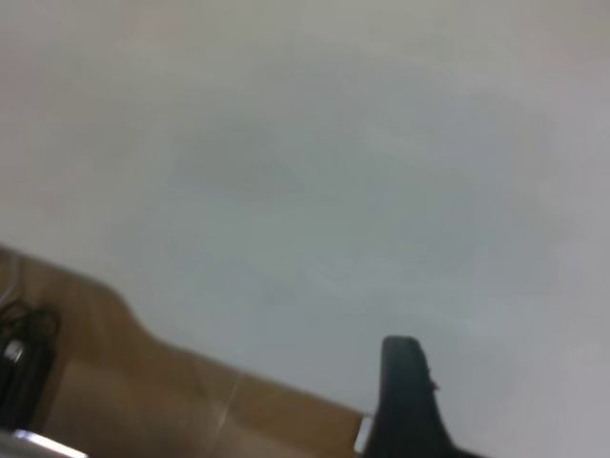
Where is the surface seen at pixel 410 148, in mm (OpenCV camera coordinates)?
(87, -67, 456)

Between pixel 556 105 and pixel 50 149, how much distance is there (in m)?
0.400

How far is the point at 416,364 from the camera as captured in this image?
0.111m

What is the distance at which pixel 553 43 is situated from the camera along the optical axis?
1.604ft

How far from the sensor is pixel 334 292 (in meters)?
0.417

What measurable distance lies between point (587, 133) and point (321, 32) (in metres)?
0.229

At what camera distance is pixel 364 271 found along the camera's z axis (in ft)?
1.388

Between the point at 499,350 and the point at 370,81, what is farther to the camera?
the point at 370,81

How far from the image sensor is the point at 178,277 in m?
0.419

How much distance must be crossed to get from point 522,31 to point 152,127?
0.318 m

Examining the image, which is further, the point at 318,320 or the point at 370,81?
the point at 370,81

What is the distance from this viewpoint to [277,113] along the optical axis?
464 millimetres

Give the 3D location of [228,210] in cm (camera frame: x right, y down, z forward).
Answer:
(-5.4, -1.8, 43.6)

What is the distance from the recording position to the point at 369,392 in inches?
15.57

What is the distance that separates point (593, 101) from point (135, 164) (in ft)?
1.205

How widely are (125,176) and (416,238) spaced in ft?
0.739

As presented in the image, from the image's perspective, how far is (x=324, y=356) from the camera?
0.403 metres

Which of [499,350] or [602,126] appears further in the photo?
[602,126]

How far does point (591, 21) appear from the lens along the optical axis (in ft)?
1.629

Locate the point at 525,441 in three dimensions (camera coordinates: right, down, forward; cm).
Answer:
(15.0, 13.8, 38.8)

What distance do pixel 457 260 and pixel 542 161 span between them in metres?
0.109
